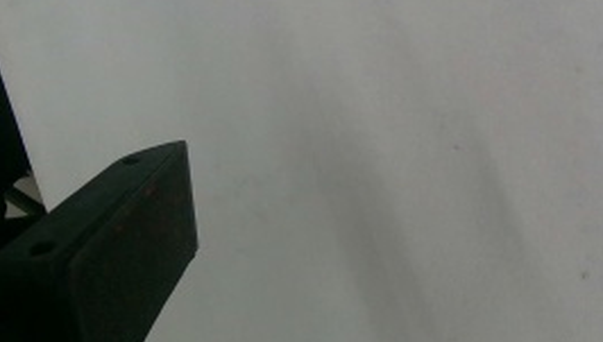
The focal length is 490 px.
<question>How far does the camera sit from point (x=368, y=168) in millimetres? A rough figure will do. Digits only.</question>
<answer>168</answer>
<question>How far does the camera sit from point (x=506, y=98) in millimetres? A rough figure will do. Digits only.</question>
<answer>158</answer>
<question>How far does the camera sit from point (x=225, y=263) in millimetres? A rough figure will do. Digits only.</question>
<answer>178</answer>
